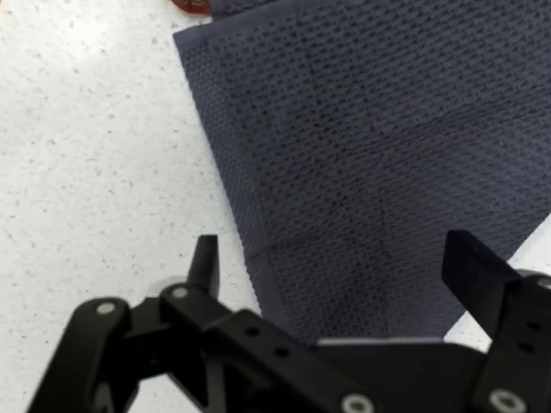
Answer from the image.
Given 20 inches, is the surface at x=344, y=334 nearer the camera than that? Yes
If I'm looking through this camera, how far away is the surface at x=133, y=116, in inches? 8.4 inches
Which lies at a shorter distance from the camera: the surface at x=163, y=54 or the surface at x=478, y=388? The surface at x=478, y=388
